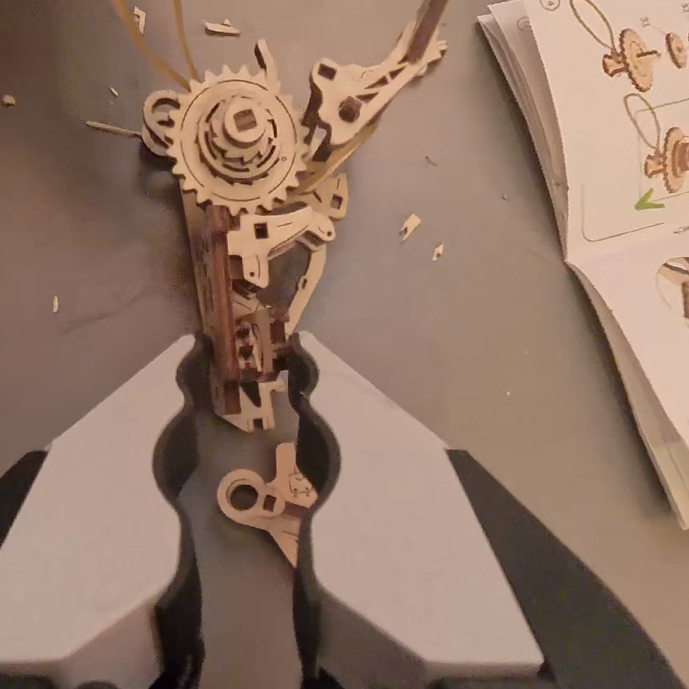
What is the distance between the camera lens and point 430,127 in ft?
0.648

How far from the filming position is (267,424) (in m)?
0.150

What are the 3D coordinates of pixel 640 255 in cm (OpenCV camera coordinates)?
(9.0, -2.6, 20.1)

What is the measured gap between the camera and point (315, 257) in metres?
0.159

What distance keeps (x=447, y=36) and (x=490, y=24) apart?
13mm

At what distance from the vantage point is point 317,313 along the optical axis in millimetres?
173

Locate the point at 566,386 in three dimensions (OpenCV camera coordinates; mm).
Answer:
(66, 14, 189)

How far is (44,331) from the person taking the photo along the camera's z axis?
14.9 centimetres

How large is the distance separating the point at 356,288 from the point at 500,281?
0.047 meters

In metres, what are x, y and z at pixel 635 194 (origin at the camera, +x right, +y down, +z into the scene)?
(0.088, -0.045, 0.201)

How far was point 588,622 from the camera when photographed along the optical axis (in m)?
0.071

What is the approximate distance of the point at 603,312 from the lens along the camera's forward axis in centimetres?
19.1

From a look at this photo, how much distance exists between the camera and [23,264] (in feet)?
0.498

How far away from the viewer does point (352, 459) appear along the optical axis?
9.2 cm
